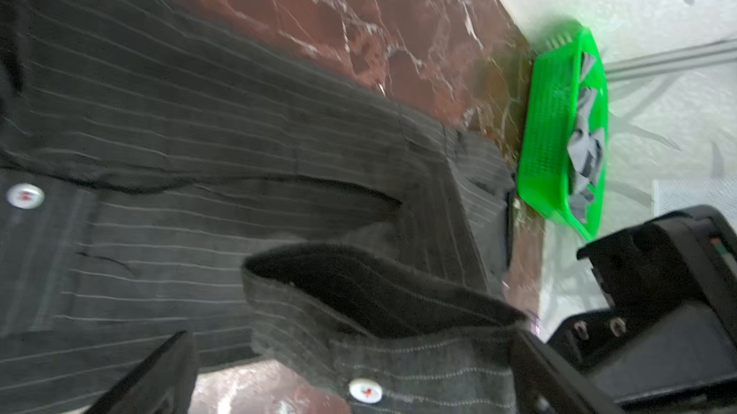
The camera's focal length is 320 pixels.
After turning the printed photo 180 degrees, which side of the white button at (25, 195) is the buttoned cuff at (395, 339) on, right or left?

left

A curtain drawn sideways across the camera's view hides the white button at (25, 195) sooner than the buttoned cuff. Was it drawn from the right or left?

left

If the white button at (25, 195) were perfectly sharp in this shot, would any blur on the buttoned cuff come from it being in front of the focus or behind the focus?

in front of the focus

Which of the buttoned cuff or the white button at (25, 195) would a wiper moving downward from the image's top border reach sooner?

the white button

